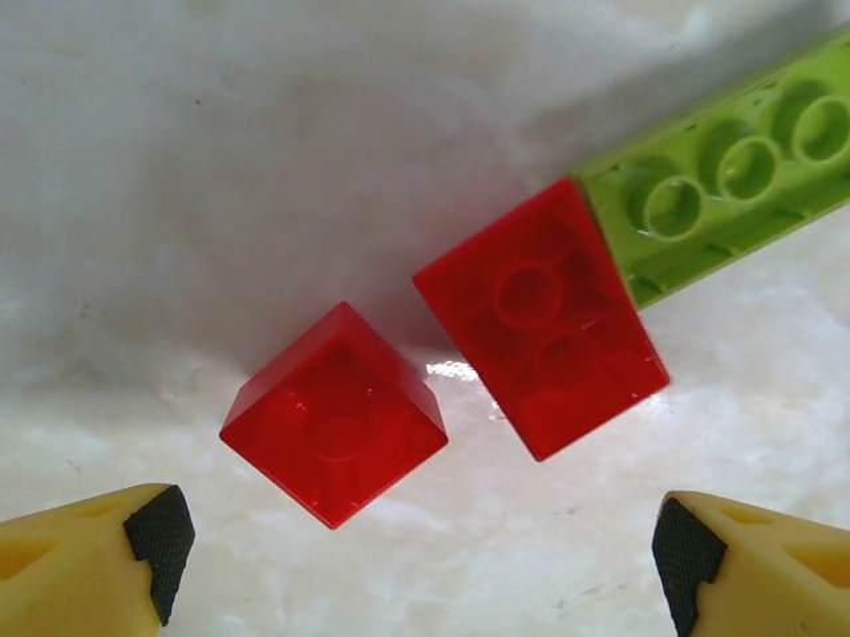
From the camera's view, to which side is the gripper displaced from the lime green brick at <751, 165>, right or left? Left.
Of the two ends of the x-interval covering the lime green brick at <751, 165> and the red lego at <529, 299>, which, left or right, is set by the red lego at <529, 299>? Left.
